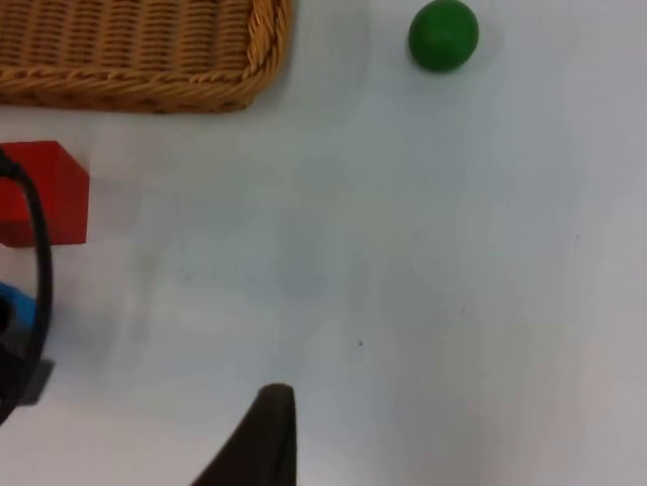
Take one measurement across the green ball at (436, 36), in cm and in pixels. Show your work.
Actual span: about 4.3 cm
Edge pixels: (408, 36), (478, 36)
Span in the image = 478 - 408 = 70 px
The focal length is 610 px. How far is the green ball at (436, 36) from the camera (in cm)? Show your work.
Depth = focal length * actual span / span in the image = 610 * 4.3 / 70 = 37.5 cm
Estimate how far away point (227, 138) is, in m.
0.41
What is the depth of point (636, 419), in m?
0.35
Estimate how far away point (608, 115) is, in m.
0.40
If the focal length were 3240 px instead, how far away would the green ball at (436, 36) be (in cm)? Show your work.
Depth = focal length * actual span / span in the image = 3240 * 4.3 / 70 = 199.0 cm
